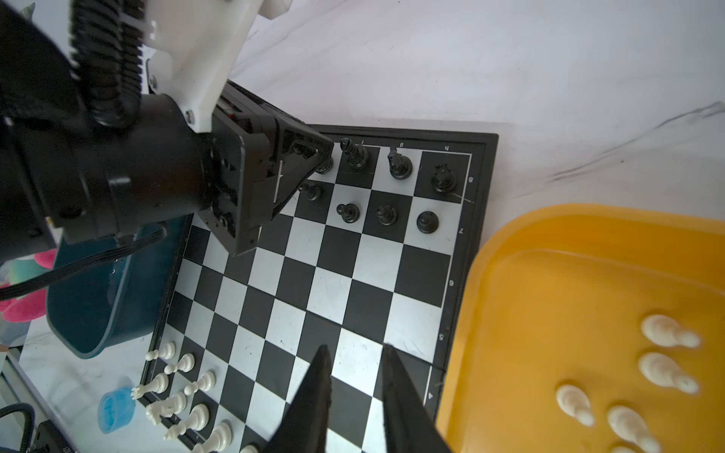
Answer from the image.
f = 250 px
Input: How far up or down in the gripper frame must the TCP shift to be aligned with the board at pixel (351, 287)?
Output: 2.2 inches down
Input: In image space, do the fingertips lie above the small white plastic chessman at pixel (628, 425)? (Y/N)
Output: Y
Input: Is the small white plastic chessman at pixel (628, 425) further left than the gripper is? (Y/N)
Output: N
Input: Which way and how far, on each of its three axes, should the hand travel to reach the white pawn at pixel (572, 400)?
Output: 5.2 inches to the right / 2.8 inches down / 1.0 inches forward
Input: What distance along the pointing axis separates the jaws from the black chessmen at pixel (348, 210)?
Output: approx. 4.9 inches
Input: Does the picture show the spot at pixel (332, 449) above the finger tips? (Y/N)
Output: N
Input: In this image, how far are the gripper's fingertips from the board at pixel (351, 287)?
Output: approx. 4.4 inches
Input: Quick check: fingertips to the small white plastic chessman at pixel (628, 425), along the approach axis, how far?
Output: approx. 0.5 inches
